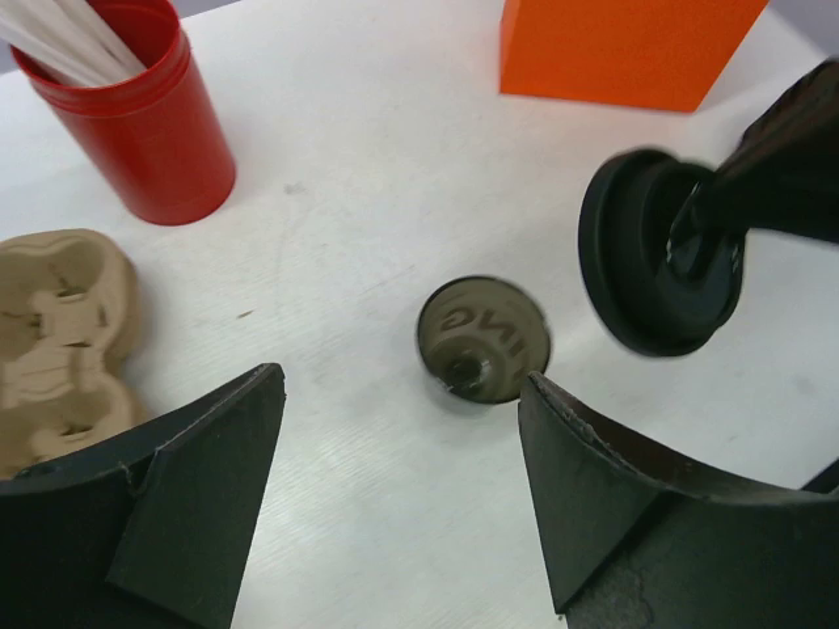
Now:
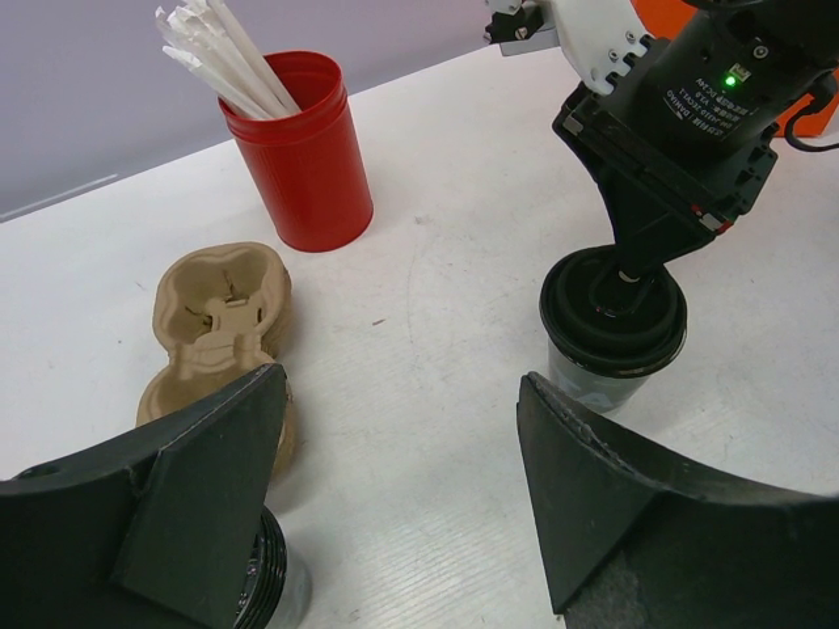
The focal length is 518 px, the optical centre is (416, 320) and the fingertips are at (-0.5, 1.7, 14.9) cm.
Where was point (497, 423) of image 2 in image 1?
[374, 429]
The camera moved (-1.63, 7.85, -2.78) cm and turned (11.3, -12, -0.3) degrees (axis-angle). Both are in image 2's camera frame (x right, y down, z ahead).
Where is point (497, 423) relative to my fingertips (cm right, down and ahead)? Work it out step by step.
Match in image 1: (374, 429)
Lens distortion: small
With the camera's turn undone = (374, 429) rotated by (-11.3, 12, 0.3) degrees = (483, 543)
Shift in y = 543 - 423 = 120 px
Pixels from centre = 543 - 320 = 223 px
Depth = (focal length * move down - pixels from centre * move ahead) / shift = (518 * 7.85 - 223 * (-2.78)) / 120 = (4066.3 - (-619.94)) / 120 = 4686.24 / 120 = 39.1 cm
Right of the camera = (x - centre x) * depth / focal length = (497 - 416) * 39.1 / 518 = 6.1 cm
Down from the camera = (y - centre y) * depth / focal length = (423 - 320) * 39.1 / 518 = 7.8 cm
From the fingertips = (right, down, depth) - fingertips = (6.1, 7.8, 39.1) - (-0.5, 1.7, 14.9) = (6.6, 6.1, 24.2) cm
Is that point where the fingertips would close? no
